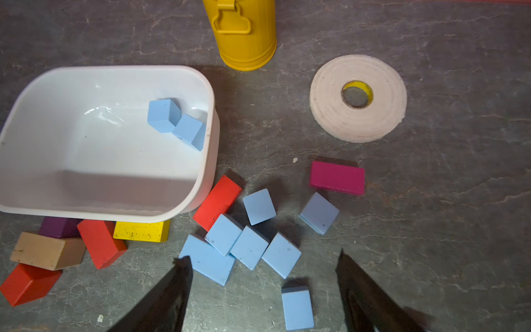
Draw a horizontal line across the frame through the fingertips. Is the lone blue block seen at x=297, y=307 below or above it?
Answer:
below
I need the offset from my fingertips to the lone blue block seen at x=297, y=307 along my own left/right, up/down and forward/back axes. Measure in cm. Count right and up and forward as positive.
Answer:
[3.5, -11.8, 4.5]
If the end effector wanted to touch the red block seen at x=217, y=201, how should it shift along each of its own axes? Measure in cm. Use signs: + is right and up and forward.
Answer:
[-5.5, -5.0, 11.7]
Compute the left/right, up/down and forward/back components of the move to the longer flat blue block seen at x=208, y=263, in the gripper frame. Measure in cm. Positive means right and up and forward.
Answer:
[-6.0, -9.7, 7.5]
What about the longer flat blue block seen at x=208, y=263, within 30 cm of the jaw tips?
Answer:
yes
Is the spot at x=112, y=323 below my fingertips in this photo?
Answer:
yes
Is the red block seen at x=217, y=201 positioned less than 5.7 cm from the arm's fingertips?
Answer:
no
